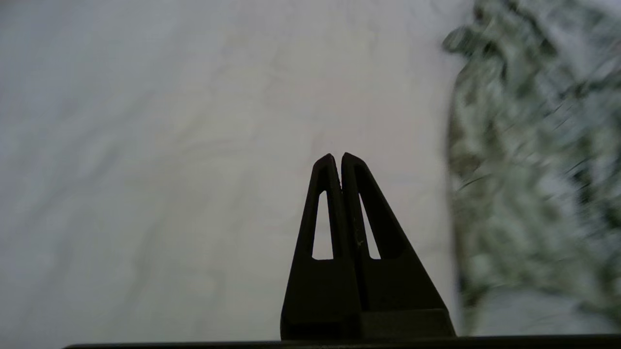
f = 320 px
What's the depth to the spot at pixel (243, 264)? Give it in centimeters. Leave out the unit.
Answer: 29.7
depth check: the spot at pixel (507, 198) beyond the spot at pixel (180, 243)? Yes or no?
Answer: Yes.
The spot at pixel (293, 310): more than 10 cm from the lens or not? Yes or no?
Answer: No.
Could you estimate how far the spot at pixel (18, 309) is from the camera? Give it in centimeters. Leave out the unit.
Answer: 25.8
What distance is the spot at pixel (378, 110) from the camera at? Give it in centimeters. Leave out the unit.
Answer: 41.9
the camera and the spot at pixel (396, 307) more than 3.9 cm apart? Yes or no?
Answer: Yes.
